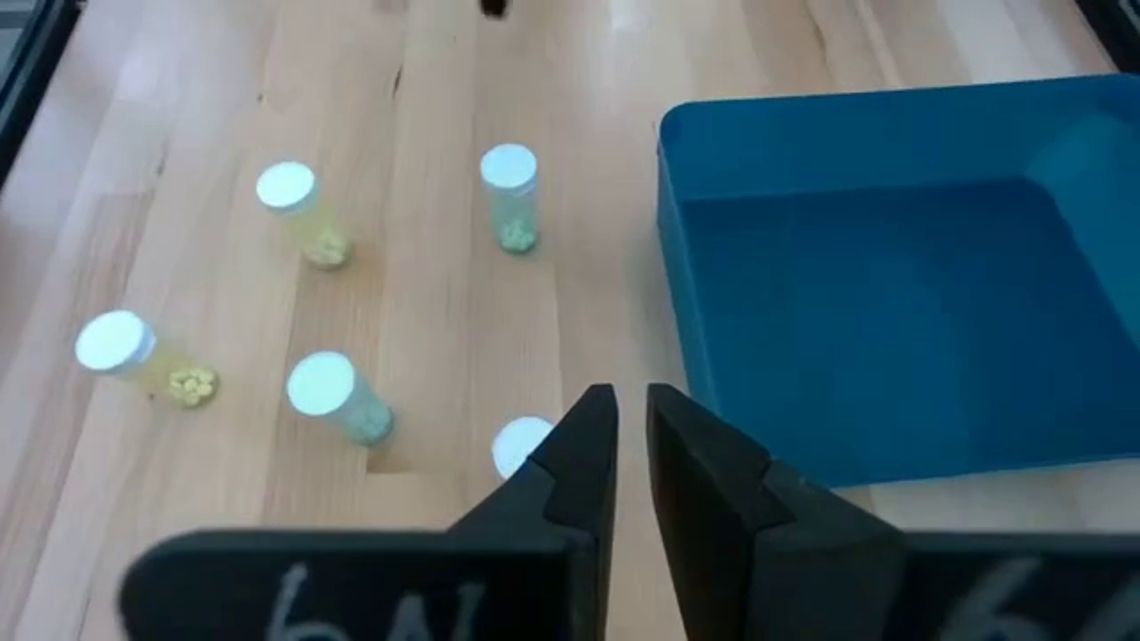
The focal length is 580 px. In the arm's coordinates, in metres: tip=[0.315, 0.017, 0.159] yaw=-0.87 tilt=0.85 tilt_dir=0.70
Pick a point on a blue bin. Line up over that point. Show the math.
Blue bin: pixel (900, 225)
Going straight down, the gripper lands at: (625, 420)
Error right in the image ~ 0.179 m
Error up in the image ~ 0.171 m
Image right, in the arm's axes = (cos(yaw), sin(yaw)) = (cos(-0.87), sin(-0.87)) = (0.645, -0.764)
Image up, in the arm's axes = (-sin(yaw), cos(yaw)) = (0.764, 0.645)
Move = error right * image right + error up * image up = 0.179 * (0.645, -0.764) + 0.171 * (0.764, 0.645) = (0.246, -0.026) m
Goal = tip + move = (0.315, 0.017) + (0.246, -0.026) = (0.561, -0.009) m
Distance to move = sqrt(0.246**2 + (-0.026)**2) = 0.247 m
Lined up already (within 0.02 m)? 0.247 >= 0.02, so no
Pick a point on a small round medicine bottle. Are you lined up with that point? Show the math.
Small round medicine bottle: pixel (287, 184)
Going straight down, the gripper lands at: (625, 420)
Error right in the image ~ -0.142 m
Error up in the image ~ 0.147 m
Image right, in the arm's axes = (cos(yaw), sin(yaw)) = (cos(-0.87), sin(-0.87)) = (0.645, -0.764)
Image up, in the arm's axes = (-sin(yaw), cos(yaw)) = (0.764, 0.645)
Move = error right * image right + error up * image up = -0.142 * (0.645, -0.764) + 0.147 * (0.764, 0.645) = (0.021, 0.203) m
Goal = tip + move = (0.315, 0.017) + (0.021, 0.203) = (0.336, 0.220) m
Distance to move = sqrt(0.021**2 + 0.203**2) = 0.204 m
Lined up (within 0.02 m)? 0.204 >= 0.02, so no
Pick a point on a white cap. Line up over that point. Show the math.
White cap: pixel (116, 339)
Going straight down, the gripper lands at: (625, 420)
Error right in the image ~ -0.191 m
Error up in the image ~ 0.065 m
Image right, in the arm's axes = (cos(yaw), sin(yaw)) = (cos(-0.87), sin(-0.87)) = (0.645, -0.764)
Image up, in the arm's axes = (-sin(yaw), cos(yaw)) = (0.764, 0.645)
Move = error right * image right + error up * image up = -0.191 * (0.645, -0.764) + 0.065 * (0.764, 0.645) = (-0.074, 0.188) m
Goal = tip + move = (0.315, 0.017) + (-0.074, 0.188) = (0.241, 0.205) m
Distance to move = sqrt((-0.074)**2 + 0.188**2) = 0.202 m
Lined up already (within 0.02 m)? 0.202 >= 0.02, so no
